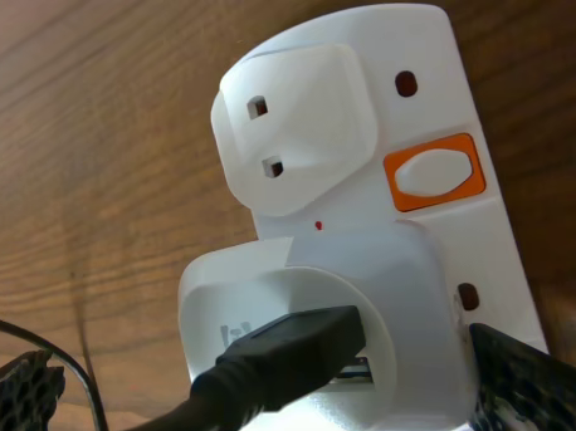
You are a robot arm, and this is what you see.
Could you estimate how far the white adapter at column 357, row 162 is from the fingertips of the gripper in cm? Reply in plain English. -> Right now, the white adapter at column 357, row 162 is 6.0 cm from the gripper tips.
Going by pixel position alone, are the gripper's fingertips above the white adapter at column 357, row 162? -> No.
